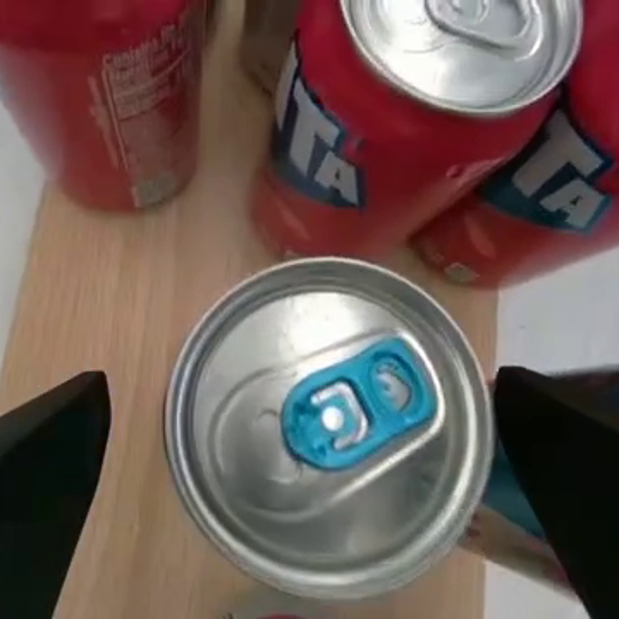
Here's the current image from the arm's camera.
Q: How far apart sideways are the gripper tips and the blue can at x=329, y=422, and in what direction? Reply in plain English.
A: From here, 0.4 cm to the right.
